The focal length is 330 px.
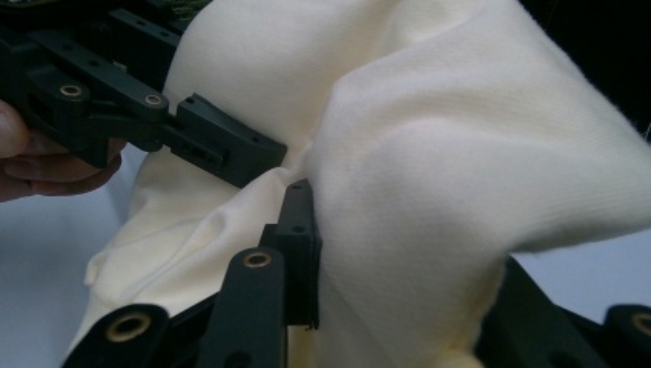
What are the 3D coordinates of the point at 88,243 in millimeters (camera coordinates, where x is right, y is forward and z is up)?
(-173, 242, -43)

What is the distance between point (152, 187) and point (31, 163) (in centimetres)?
5.2

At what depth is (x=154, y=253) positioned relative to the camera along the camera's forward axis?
127 mm

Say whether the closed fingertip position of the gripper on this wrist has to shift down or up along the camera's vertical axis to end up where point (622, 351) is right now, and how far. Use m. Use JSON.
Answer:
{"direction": "down", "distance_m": 0.021}

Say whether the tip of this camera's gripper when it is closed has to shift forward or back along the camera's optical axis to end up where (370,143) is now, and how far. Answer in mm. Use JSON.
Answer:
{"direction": "back", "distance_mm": 28}

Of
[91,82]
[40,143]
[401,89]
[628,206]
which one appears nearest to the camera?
[628,206]

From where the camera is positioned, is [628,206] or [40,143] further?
[40,143]

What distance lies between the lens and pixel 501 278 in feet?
0.209

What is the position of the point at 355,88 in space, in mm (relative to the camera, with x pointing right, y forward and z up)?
(9, 93, 27)

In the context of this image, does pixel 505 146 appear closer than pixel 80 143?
Yes

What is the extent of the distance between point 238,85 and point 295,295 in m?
0.069

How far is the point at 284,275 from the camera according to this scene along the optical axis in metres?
0.064

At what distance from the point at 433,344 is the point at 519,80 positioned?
62 millimetres

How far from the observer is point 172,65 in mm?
131

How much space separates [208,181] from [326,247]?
7.6 cm

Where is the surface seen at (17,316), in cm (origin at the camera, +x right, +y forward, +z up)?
(-18.4, 19.9, -8.0)

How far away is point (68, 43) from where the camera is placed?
0.374ft

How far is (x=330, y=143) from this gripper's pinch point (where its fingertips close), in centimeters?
2.9

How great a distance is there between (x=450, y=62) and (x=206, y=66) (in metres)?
0.080

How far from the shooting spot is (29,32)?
0.367 feet

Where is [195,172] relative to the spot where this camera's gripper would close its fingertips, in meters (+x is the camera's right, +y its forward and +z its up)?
(-0.064, 0.030, 0.011)

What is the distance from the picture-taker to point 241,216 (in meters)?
0.108

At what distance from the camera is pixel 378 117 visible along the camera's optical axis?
0.086 meters

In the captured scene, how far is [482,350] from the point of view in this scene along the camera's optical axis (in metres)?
0.060

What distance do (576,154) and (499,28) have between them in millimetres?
39

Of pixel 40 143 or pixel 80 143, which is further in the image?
pixel 40 143

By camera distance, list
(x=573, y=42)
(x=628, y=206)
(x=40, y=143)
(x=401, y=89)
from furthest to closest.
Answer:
1. (x=573, y=42)
2. (x=40, y=143)
3. (x=401, y=89)
4. (x=628, y=206)
